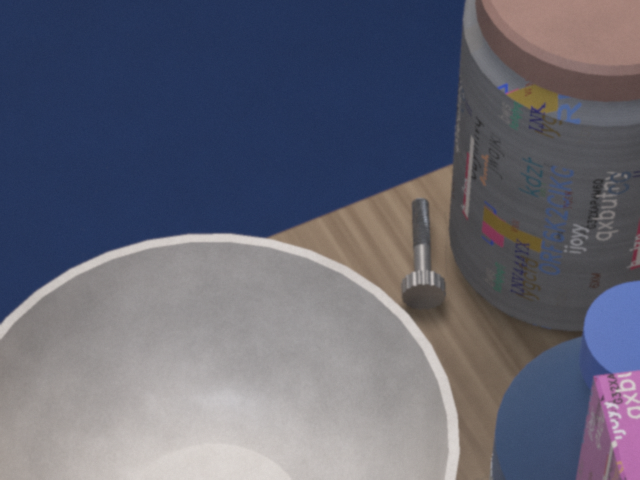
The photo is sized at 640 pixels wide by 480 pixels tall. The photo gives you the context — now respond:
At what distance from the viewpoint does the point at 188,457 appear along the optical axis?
2.193ft

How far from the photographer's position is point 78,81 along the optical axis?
184.8 cm

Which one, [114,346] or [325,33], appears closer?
[114,346]

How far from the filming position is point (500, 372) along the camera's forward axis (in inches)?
27.25

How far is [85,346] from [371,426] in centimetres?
9.1

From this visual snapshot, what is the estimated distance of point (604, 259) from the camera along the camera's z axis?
26.17 inches

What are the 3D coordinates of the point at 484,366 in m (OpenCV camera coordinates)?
(0.053, 0.041, 0.694)

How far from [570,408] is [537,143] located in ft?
0.404

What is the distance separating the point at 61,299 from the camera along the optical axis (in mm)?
650

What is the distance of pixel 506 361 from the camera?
69.5cm

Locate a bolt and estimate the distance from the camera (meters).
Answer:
[423, 279], 0.697 meters

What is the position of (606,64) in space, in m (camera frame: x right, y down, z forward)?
(0.080, -0.049, 0.602)

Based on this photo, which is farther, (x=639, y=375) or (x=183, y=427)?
(x=183, y=427)

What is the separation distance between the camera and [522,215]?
0.657 meters

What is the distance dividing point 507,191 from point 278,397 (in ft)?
0.316

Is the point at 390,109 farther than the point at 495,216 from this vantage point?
Yes

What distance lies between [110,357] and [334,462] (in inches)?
3.00

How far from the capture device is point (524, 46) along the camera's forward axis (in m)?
0.608
